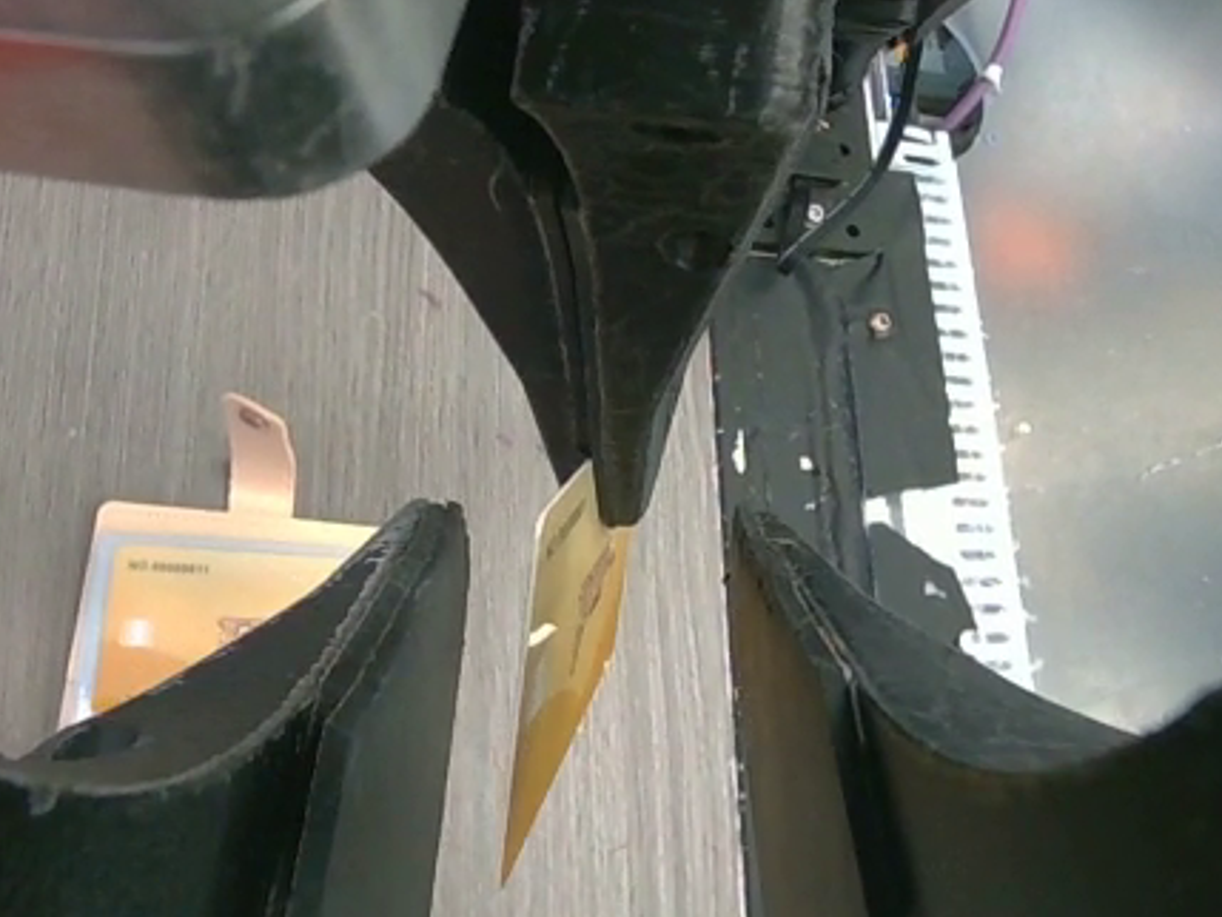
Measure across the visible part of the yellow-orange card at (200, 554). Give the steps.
Physical span ≈ 9.2 cm
Opposite edges: (70, 667), (294, 473)
Span in pixels = √((294 - 70)² + (667 - 473)²) = 296 px
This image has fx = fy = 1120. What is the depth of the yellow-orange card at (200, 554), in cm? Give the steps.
Depth = focal length · physical span / span in pixels = 1120 · 9.2 / 296 = 34.8 cm
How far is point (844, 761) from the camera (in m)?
0.072
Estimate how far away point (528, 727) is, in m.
0.174
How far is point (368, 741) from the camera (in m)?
0.085
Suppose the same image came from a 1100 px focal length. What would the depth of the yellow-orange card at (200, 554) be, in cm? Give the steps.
Depth = focal length · physical span / span in pixels = 1100 · 9.2 / 296 = 34.2 cm
